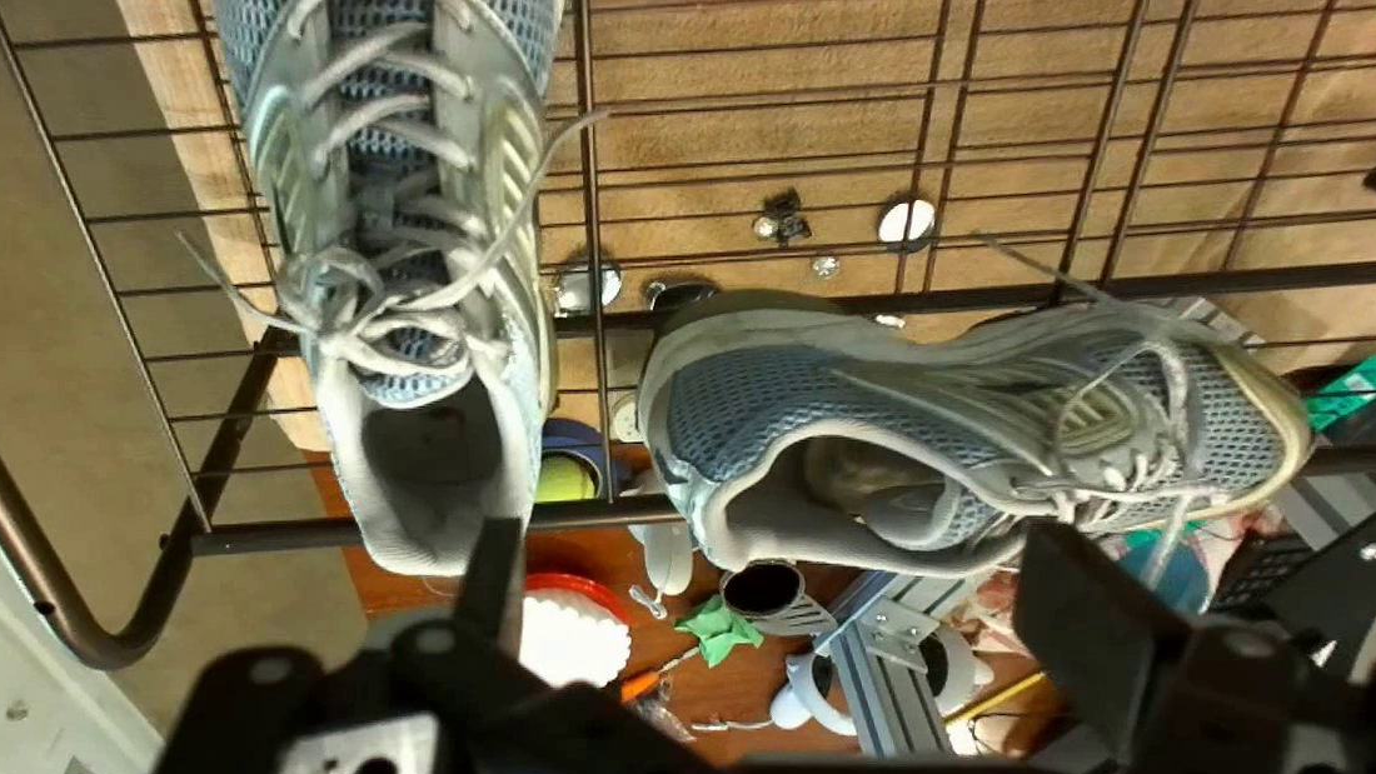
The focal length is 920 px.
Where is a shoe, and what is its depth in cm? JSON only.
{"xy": [922, 414], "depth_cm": 30.7}
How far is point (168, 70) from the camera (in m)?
0.59
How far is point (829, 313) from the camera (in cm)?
35.8
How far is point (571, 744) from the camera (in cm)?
8.9
